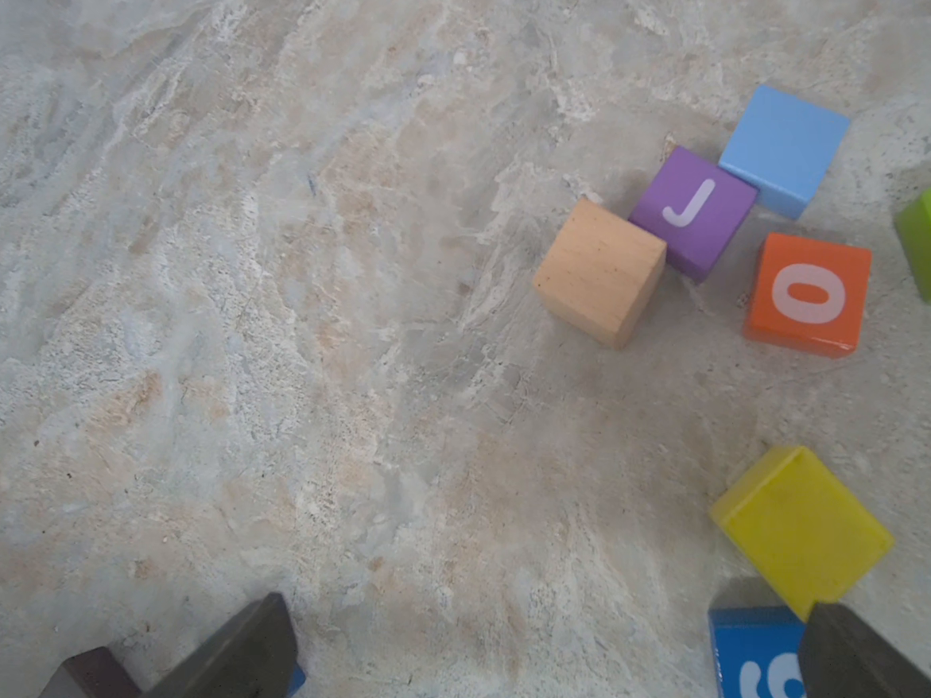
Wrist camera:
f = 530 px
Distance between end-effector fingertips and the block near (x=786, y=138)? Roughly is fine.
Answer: 0.15m.
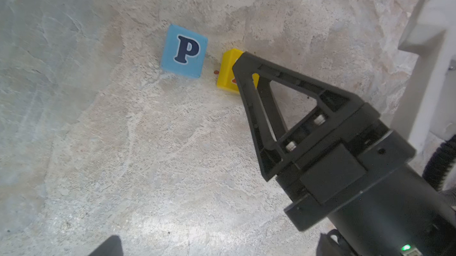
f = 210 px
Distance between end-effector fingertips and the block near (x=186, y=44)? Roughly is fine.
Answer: 0.12m.
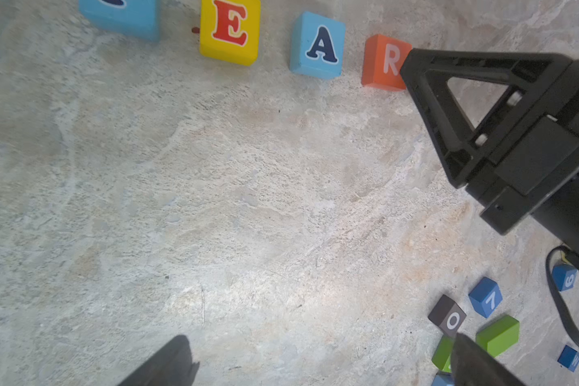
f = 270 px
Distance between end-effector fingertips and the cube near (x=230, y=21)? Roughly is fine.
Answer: 0.15m.
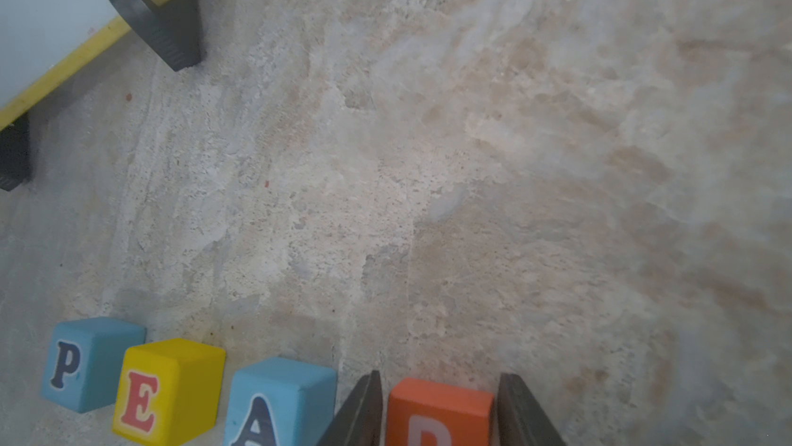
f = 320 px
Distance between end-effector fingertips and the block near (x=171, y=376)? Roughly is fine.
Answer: 0.10m.
